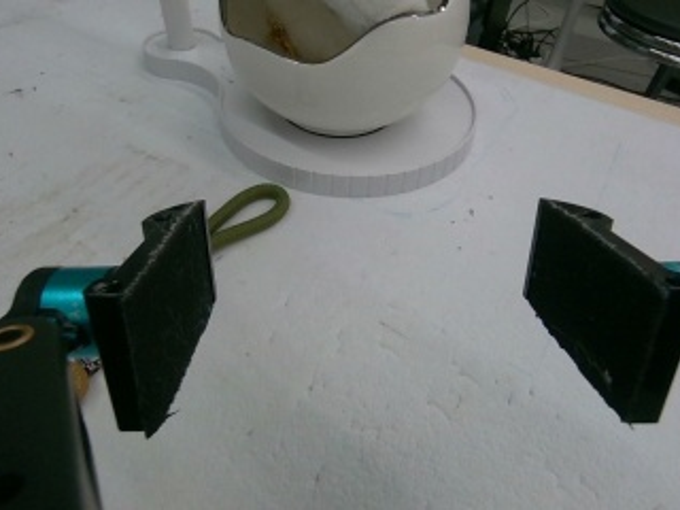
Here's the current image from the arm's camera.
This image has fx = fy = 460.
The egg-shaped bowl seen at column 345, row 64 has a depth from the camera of 8.3 inches.
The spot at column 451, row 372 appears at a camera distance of 7.3 inches.
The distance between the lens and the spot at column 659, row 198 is 10.6 inches.
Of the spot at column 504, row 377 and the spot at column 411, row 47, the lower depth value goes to the spot at column 504, row 377.
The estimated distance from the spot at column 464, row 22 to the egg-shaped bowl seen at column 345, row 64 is 2.8 inches.
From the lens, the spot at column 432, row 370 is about 7.3 inches away.
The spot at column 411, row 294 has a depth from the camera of 8.3 inches.
